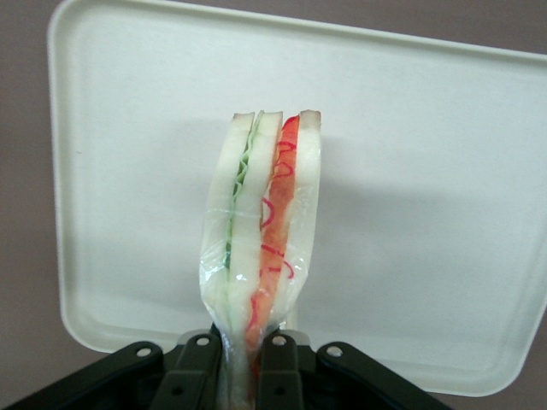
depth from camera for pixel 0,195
25.1cm
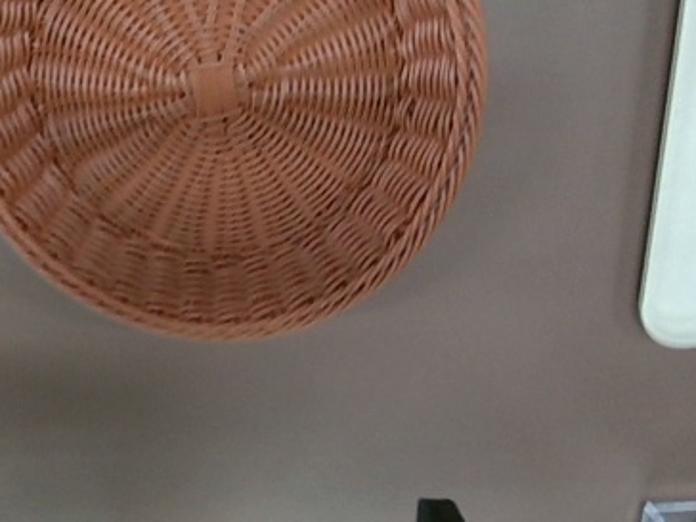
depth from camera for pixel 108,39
41.8cm
